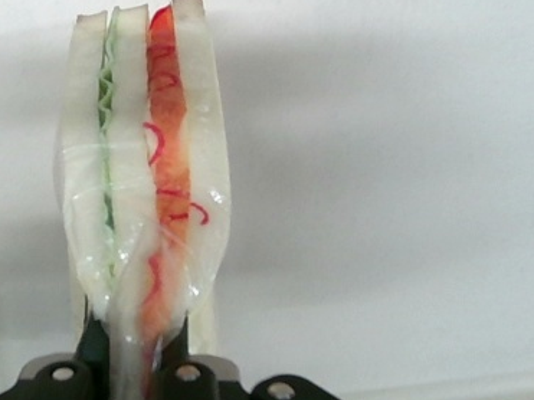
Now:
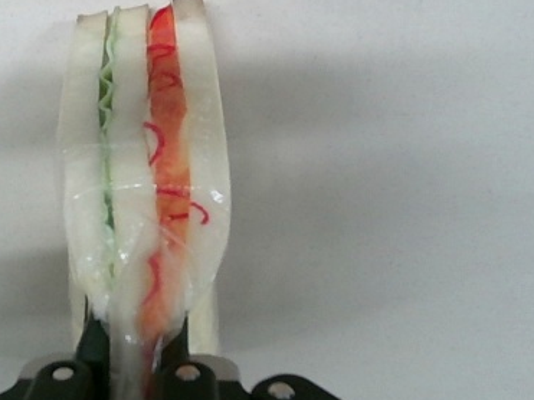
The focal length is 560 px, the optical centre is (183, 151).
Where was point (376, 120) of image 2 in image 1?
[375, 94]
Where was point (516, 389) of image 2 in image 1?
[486, 328]
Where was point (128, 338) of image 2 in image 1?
moved
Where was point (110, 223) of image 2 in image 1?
moved
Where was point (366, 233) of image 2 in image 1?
[363, 192]
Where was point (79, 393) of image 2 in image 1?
on the gripper
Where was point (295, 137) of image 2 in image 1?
[306, 107]
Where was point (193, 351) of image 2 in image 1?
on the gripper
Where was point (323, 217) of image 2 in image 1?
[327, 177]
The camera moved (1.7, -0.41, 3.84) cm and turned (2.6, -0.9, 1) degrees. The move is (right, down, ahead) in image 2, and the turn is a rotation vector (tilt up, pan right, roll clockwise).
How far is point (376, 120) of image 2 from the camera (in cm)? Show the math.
Match in image 1: (375, 94)
Lens distortion: small
With the camera's turn undone = (375, 94) rotated by (-2.6, 0.9, -1) degrees = (383, 116)
Disparity in x = 383 - 376 = 7 px, too small to triangulate
Depth by eye ≈ 23.6 cm
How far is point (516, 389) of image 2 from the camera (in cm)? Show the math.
Match in image 1: (486, 328)
Lens distortion: small
With the camera's turn undone = (486, 328) rotated by (-2.6, 0.9, -1) degrees = (506, 353)
Disparity in y = 353 - 389 = -36 px
Pixels from centre = 353 - 151 = 202 px
Depth = (focal length · move down - pixels from centre · move ahead) / disparity = (560 · (-0.41) - 202 · 3.84) / (-36) = (-229.6 - 775.68) / (-36) = -1005.28 / (-36) = 27.9 cm
